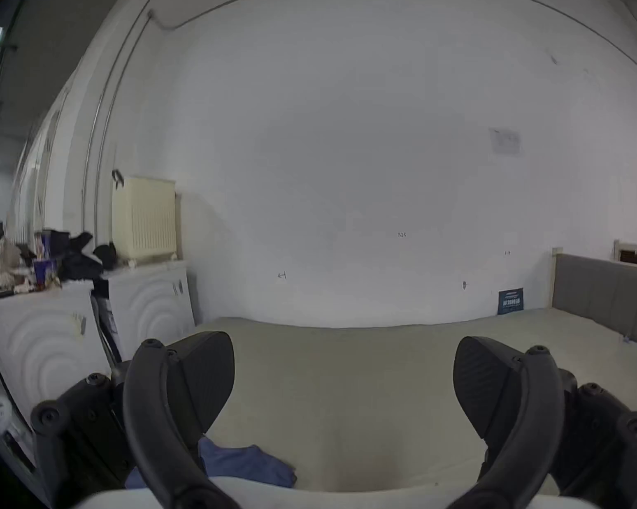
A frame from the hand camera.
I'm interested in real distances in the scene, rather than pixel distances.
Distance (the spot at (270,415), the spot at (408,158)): 1.23 m
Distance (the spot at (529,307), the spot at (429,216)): 0.86 m
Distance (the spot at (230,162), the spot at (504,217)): 1.62 m
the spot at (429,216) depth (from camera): 1.08 m
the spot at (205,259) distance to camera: 1.40 m
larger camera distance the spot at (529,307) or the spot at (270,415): the spot at (529,307)
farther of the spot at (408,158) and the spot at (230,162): the spot at (230,162)
